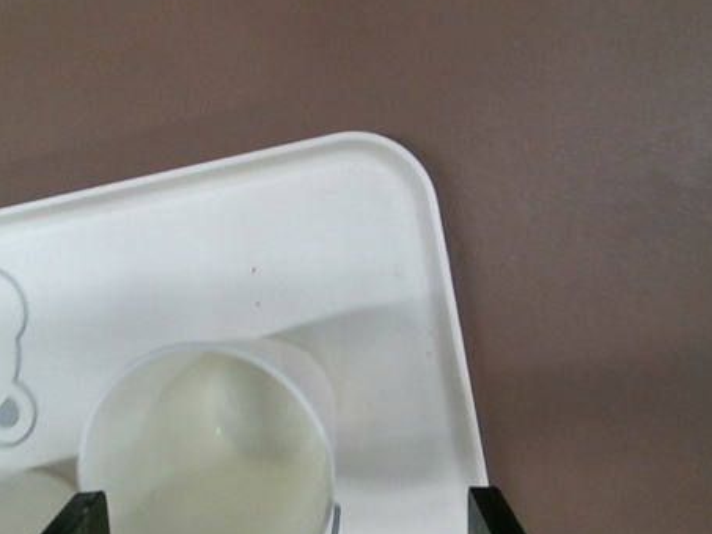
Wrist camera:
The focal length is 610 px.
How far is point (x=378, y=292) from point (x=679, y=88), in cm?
About 14.0 centimetres.
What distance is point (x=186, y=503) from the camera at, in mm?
Looks like 216 millimetres.
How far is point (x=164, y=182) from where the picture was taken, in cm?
Its depth is about 25.6 centimetres.
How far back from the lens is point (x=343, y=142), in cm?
Maybe 24.5 centimetres.
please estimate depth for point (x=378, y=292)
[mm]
It's 248 millimetres away.
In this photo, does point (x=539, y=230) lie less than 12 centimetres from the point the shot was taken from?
No.
